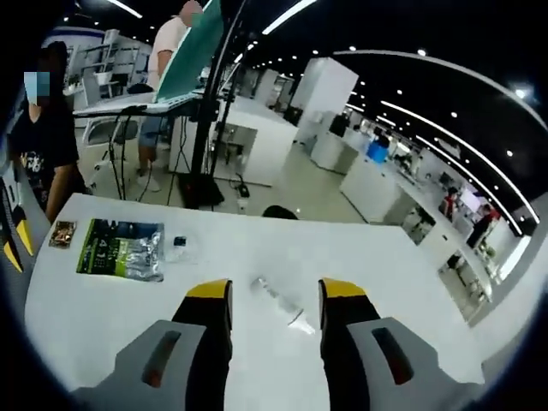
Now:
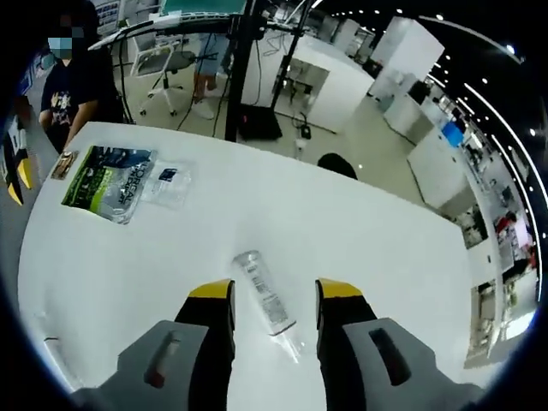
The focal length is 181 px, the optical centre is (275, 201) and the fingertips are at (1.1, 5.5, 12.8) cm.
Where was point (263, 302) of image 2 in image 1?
[279, 303]
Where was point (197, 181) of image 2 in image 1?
[204, 243]
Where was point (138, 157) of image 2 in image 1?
[147, 229]
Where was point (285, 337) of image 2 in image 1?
[301, 320]
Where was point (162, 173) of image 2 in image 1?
[174, 240]
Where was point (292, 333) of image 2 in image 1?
[304, 316]
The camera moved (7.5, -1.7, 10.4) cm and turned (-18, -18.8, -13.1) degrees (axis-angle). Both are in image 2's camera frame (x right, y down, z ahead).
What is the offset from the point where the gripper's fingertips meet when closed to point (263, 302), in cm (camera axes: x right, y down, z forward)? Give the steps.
In image 1: (279, 303)
Lens distortion: noticeable, but triangulation still works here
Corrected for the turn = (279, 303) rotated by (18, 18.8, 13.1) degrees = (321, 245)
Parallax in x = 321 - 263 = 58 px
Pixels from centre = 321 - 275 = 46 px
Depth = (focal length · move right - pixels from centre · move ahead) / parallax = (181 · 7.5 - 46 · 10.4) / 58 = (1357.5 - 478.4) / 58 = 879.1 / 58 = 15.2 cm
Right of the camera ≈ -1.1 cm
Down from the camera ≈ 9.5 cm
From the fingertips = (right, down, depth) - fingertips = (-1.1, 9.5, 15.2) - (1.1, 5.5, 12.8) = (-2.2, 4.0, 2.4) cm
Is that point where the fingertips would close? no
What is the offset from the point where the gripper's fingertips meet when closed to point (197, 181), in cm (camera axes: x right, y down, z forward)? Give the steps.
In image 1: (204, 243)
Lens distortion: small
Corrected for the turn = (204, 243) rotated by (18, 18.8, 13.1) degrees = (266, 175)
Parallax in x = 266 - 197 = 69 px
Pixels from centre = 266 - 275 = -9 px
Depth = (focal length · move right - pixels from centre · move ahead) / parallax = (181 · 7.5 - (-9) · 10.4) / 69 = (1357.5 - (-93.6)) / 69 = 1451.1 / 69 = 21.0 cm
Right of the camera ≈ -9.7 cm
Down from the camera ≈ -2.6 cm
From the fingertips = (right, down, depth) - fingertips = (-9.7, -2.6, 21.0) - (1.1, 5.5, 12.8) = (-10.8, -8.1, 8.2) cm
Is that point where the fingertips would close? no
